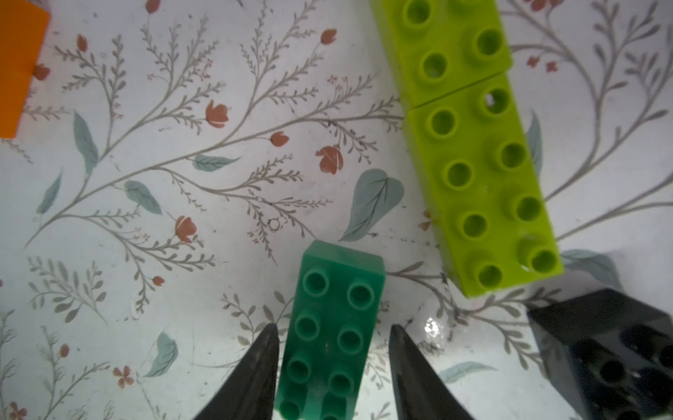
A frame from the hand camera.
If the robot turns its camera a little to the left, does the black brick at 612,356 move toward the middle of the view?
A. yes
B. no
B. no
After rotating the image 180 degrees, would the dark green lego brick at 342,277 be shown higher than the black brick at 612,356?
A. yes
B. no
B. no
If a hand at the photo's centre retreats from the black brick at 612,356, does it go right or left?
A. left
B. right
A. left
